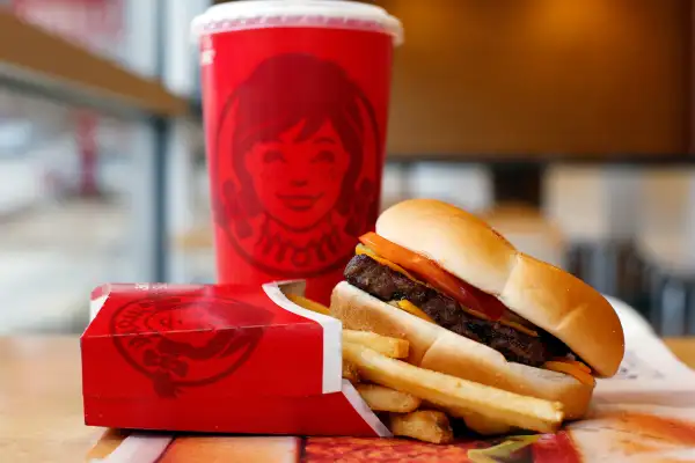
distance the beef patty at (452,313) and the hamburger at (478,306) About 1.0 cm.
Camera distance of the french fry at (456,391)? About 46.2 cm.
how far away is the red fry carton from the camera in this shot About 46.0 cm.
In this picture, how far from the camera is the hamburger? About 48.3 cm.
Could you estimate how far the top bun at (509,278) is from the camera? About 48.0 cm.
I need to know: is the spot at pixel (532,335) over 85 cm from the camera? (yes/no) No.
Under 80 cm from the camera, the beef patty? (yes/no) Yes.
